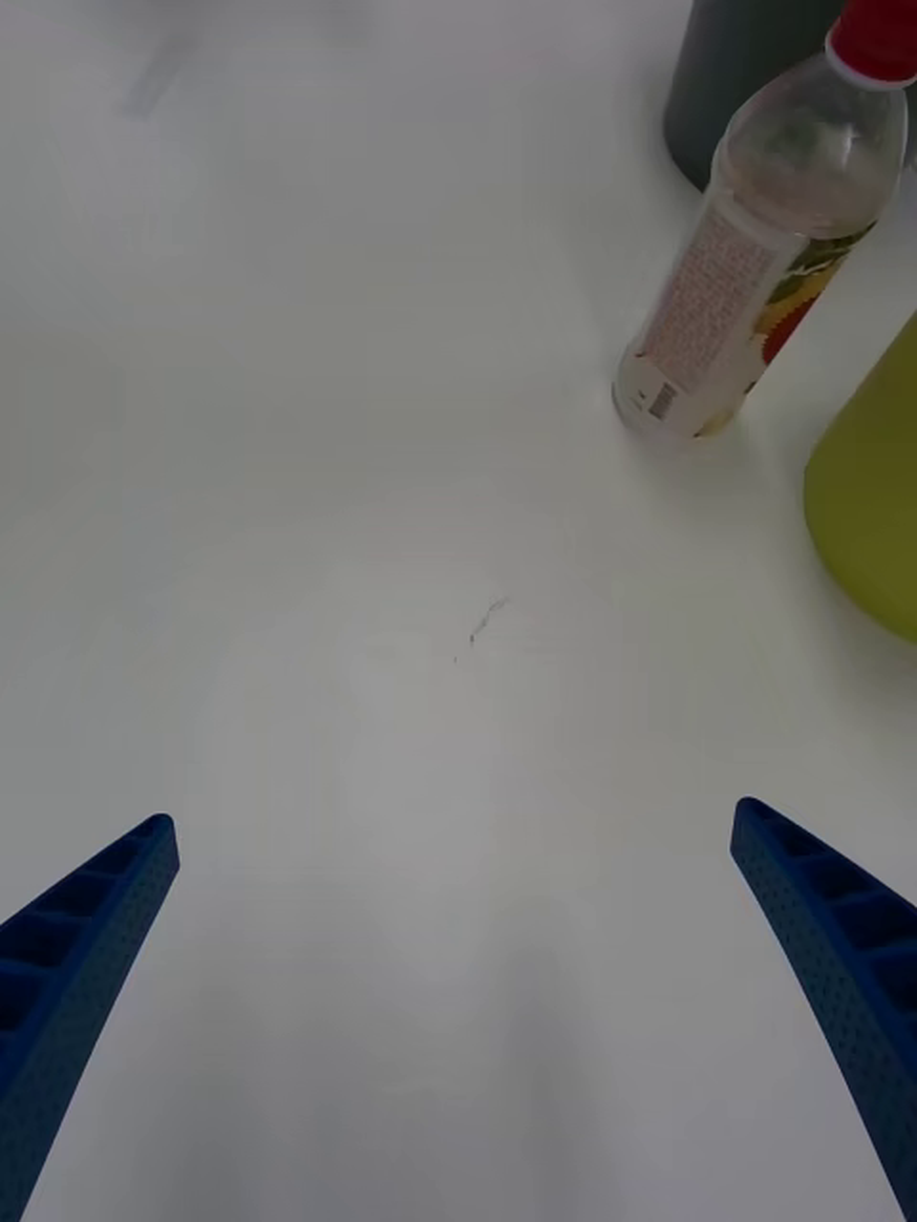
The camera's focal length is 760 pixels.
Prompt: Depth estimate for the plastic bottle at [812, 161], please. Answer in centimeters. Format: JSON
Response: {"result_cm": 26.2}

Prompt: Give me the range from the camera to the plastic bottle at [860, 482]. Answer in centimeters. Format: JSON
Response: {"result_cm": 34.9}

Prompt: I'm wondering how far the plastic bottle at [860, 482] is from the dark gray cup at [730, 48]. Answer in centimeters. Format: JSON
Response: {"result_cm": 25.8}

